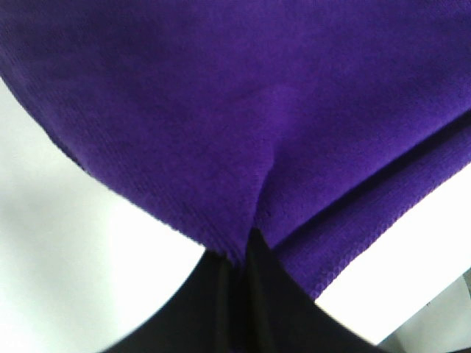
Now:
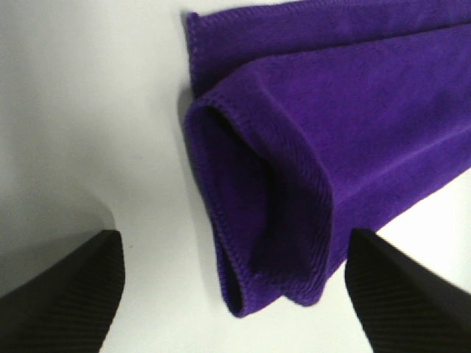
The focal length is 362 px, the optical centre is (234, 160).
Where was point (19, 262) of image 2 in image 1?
out of view
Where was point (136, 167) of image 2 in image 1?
out of view
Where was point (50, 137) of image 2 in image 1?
out of view
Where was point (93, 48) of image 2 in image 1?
out of view
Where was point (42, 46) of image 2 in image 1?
out of view
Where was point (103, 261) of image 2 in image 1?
on the gripper
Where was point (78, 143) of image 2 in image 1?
out of view
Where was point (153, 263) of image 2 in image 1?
out of view
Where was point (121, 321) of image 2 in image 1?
out of view
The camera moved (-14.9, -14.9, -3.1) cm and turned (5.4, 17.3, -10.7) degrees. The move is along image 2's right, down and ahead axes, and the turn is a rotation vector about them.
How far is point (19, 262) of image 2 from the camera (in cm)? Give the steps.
In image 1: out of view, so can't triangulate
Depth by eye ≈ 10.7 cm
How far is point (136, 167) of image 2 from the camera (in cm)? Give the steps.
In image 1: out of view, so can't triangulate
Depth by eye ≈ 12.3 cm
